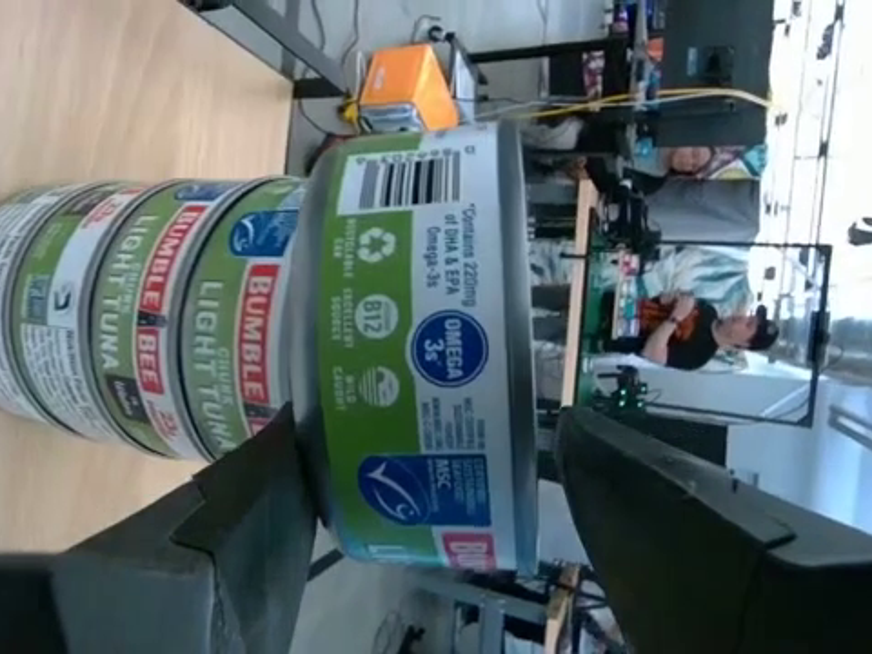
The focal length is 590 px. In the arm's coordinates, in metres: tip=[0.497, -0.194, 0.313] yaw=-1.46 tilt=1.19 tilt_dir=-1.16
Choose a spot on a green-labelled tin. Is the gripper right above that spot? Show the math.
Green-labelled tin: at (424, 346)
Spot straight below the gripper: (196, 404)
Error right in the picture: about -0.022 m (measured in the arm's xy plane; from this camera angle, the point appears right of the landing spot)
Error up in the picture: about 0.018 m
Picture right, in the arm's axes = (cos(yaw), sin(yaw)) = (cos(-1.46), sin(-1.46)) = (0.111, -0.994)
Picture up, in the arm's axes = (-sin(yaw), cos(yaw)) = (0.994, 0.111)
Move = error right * picture right + error up * picture up = -0.022 * (0.111, -0.994) + 0.018 * (0.994, 0.111) = (0.015, 0.024) m
Target = tip + move = (0.497, -0.194) + (0.015, 0.024) = (0.512, -0.170) m
Distance to move = sqrt(0.015^2 + 0.024^2) = 0.028 m
Lined up (within 0.02 m)? 0.028 >= 0.02, so no
